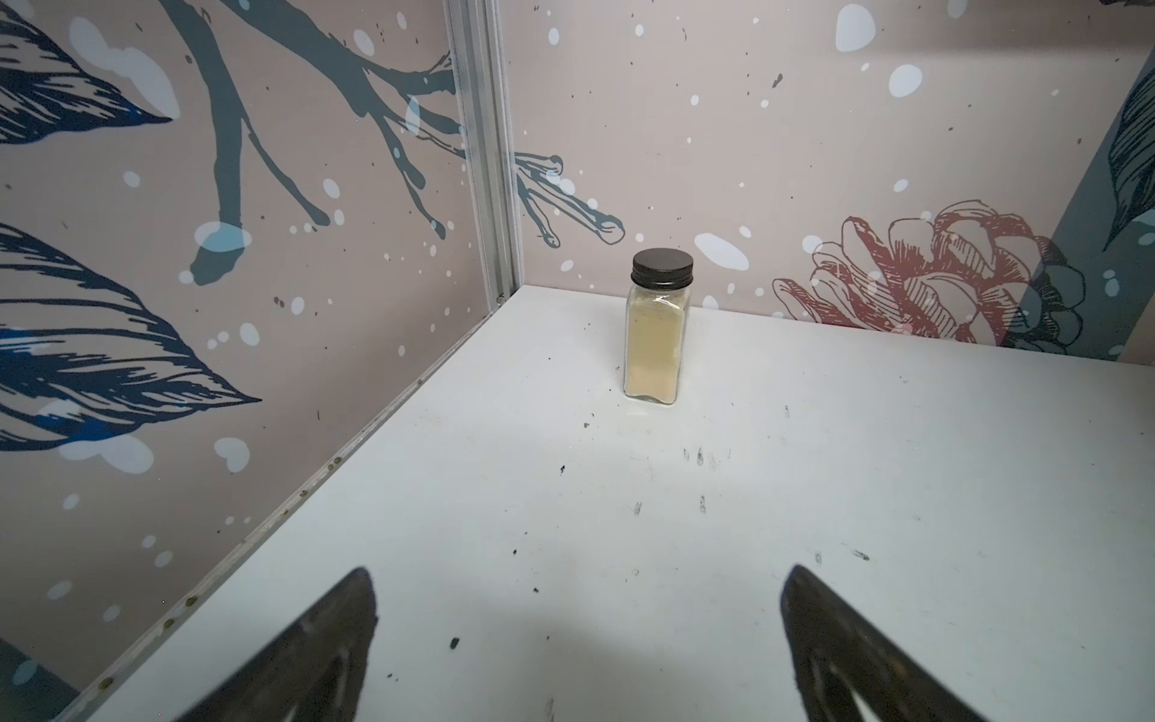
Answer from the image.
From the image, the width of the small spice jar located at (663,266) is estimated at 4.2 cm.
